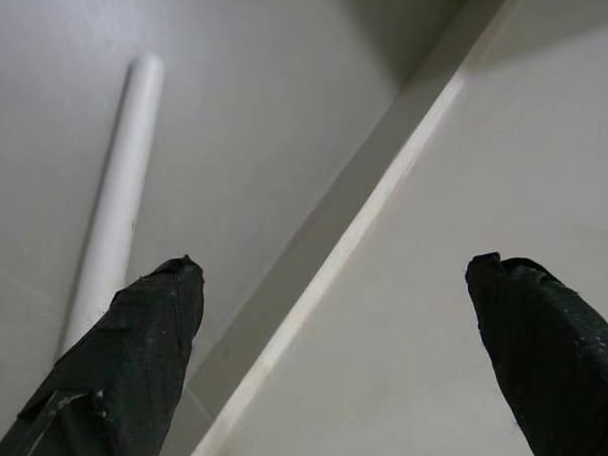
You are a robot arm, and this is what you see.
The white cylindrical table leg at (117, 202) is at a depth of 354mm.
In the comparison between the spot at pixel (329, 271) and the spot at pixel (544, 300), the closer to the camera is the spot at pixel (544, 300).
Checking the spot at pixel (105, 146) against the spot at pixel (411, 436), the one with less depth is the spot at pixel (411, 436).
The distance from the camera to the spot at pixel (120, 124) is 352mm.
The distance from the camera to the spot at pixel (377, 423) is 319mm.
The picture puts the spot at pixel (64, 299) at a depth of 338mm.
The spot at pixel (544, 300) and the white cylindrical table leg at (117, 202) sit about 348mm from each other.
